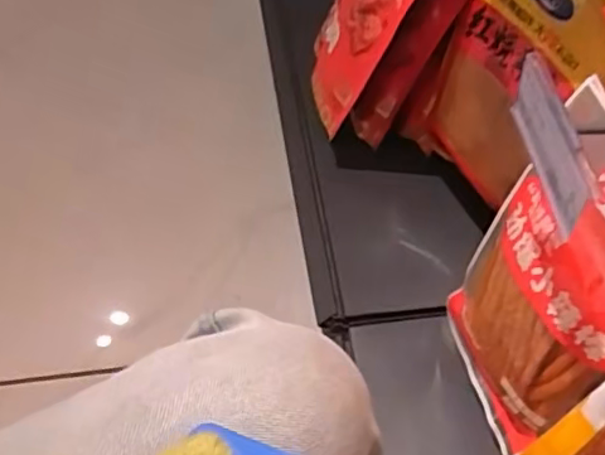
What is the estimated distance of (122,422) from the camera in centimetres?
28.7

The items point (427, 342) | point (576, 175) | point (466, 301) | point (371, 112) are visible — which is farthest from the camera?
point (371, 112)

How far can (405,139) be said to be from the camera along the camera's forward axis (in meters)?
0.78

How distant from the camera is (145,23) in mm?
1395

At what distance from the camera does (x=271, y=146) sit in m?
1.43

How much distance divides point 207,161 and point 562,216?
1.12 m

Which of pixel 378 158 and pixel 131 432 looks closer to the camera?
pixel 131 432

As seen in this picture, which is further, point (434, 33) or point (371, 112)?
point (371, 112)

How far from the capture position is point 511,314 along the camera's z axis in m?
0.54

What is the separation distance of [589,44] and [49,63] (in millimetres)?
1114

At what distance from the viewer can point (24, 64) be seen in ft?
4.55

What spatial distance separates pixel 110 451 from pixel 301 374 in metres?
0.08

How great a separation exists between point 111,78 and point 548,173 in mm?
1154

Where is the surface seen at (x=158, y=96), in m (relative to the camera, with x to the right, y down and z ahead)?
(-0.279, -0.252, 1.432)

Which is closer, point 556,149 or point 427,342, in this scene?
point 556,149

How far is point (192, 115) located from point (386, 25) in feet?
2.78

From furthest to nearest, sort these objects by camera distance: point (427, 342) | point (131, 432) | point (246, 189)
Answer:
point (246, 189), point (427, 342), point (131, 432)

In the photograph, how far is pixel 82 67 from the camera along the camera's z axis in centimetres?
139.1

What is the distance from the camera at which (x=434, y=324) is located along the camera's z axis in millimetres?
670

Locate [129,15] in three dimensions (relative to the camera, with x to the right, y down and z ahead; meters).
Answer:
(-0.321, -0.391, 1.386)

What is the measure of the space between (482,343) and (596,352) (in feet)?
0.41

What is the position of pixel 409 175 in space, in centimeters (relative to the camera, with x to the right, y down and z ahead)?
(11.6, -5.5, 77.4)

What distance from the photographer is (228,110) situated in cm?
142.9
